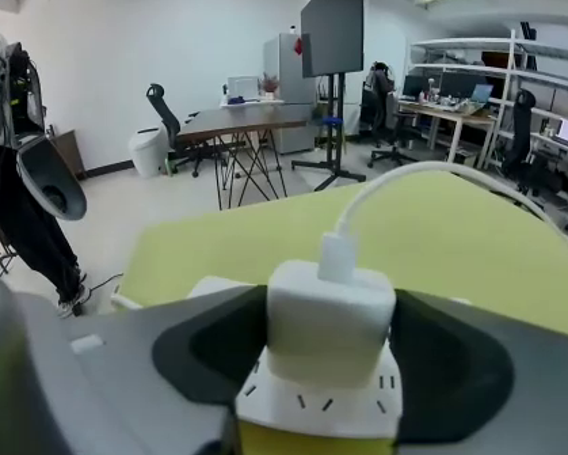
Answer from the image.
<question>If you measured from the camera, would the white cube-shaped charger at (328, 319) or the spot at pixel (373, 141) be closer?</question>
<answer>The white cube-shaped charger at (328, 319)</answer>
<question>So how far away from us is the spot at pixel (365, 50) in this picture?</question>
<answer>2.27 meters</answer>
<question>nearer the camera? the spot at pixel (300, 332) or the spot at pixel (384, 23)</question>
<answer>The spot at pixel (300, 332)</answer>
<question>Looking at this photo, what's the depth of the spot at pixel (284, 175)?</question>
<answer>2.11 meters</answer>
